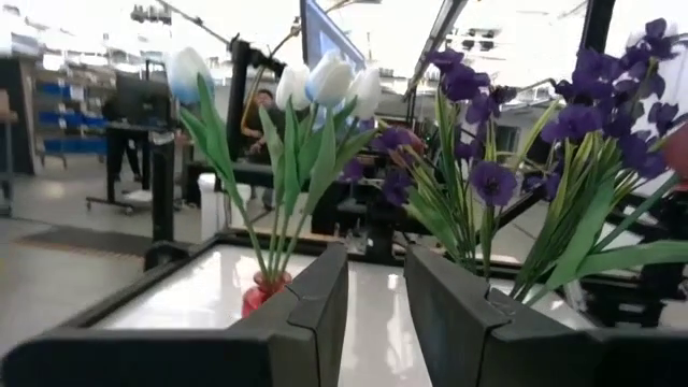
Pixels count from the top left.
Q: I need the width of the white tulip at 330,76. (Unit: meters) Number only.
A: 0.035
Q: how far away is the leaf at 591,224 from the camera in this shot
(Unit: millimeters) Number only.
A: 260
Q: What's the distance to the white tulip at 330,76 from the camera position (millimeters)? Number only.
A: 298
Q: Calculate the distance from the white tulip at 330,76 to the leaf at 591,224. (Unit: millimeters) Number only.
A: 237
